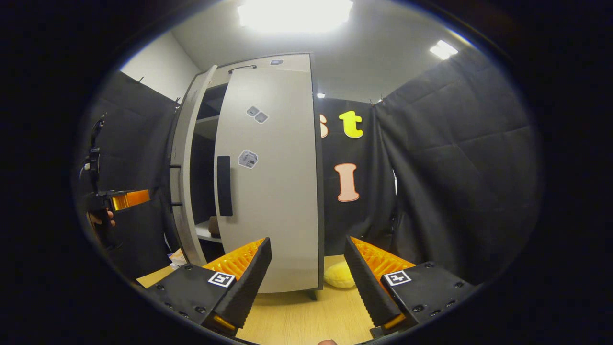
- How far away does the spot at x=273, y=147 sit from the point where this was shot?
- 12.4 inches
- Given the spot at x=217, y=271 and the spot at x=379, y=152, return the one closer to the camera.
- the spot at x=217, y=271
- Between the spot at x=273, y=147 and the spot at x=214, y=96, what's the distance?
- 18.4 inches
